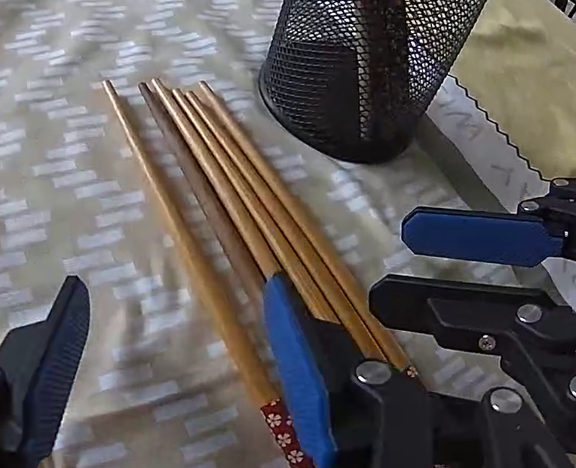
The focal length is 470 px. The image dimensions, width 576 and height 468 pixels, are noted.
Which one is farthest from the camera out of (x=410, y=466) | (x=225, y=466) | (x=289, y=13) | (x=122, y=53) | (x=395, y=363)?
(x=122, y=53)

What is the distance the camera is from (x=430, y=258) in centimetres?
18.5

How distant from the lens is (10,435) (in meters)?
0.06

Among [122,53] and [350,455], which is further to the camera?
[122,53]

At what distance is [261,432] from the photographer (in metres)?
0.13

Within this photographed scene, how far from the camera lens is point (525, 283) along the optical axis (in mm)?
195

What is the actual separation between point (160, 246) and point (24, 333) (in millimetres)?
68

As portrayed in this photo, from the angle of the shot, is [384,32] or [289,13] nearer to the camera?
[384,32]

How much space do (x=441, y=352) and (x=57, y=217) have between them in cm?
14.6

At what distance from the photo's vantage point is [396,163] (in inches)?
8.29

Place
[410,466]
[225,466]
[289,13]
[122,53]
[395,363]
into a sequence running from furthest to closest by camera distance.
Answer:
[122,53]
[289,13]
[395,363]
[225,466]
[410,466]

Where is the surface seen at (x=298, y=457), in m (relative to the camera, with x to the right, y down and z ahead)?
(0.006, 0.067, 0.128)

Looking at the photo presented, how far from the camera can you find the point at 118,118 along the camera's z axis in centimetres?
17.5

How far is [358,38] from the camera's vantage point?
0.517 feet

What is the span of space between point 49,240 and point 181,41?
128mm

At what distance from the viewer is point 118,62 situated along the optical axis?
0.19 meters

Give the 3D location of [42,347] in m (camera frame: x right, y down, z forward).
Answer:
(-0.049, 0.025, 0.084)

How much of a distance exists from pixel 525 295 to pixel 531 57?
1.001 ft

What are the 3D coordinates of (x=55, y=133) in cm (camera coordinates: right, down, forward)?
(-9.0, -3.9, 16.2)

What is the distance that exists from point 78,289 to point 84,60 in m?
0.13

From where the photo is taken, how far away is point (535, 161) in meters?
0.25

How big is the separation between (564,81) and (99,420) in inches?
16.09
